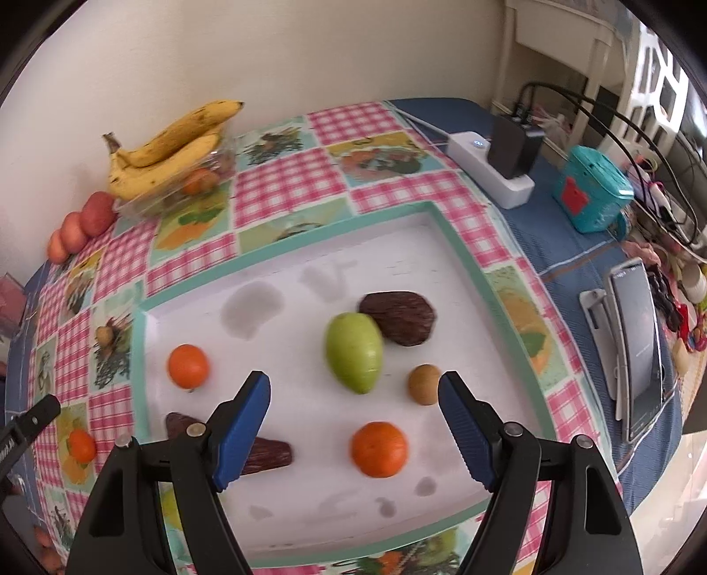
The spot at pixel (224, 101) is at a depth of 23.9 centimetres.
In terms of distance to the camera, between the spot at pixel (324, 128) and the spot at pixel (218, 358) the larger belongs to the spot at pixel (324, 128).
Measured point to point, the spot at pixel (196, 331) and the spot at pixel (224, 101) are 28.0 centimetres apart.
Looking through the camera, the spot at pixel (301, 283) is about 22.1 centimetres away.
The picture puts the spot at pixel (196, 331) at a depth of 21.0 centimetres.
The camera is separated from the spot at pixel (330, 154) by 30.6 centimetres.
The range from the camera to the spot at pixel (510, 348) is 16.6 centimetres.
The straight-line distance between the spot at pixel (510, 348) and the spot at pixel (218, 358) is 22.3 centimetres.
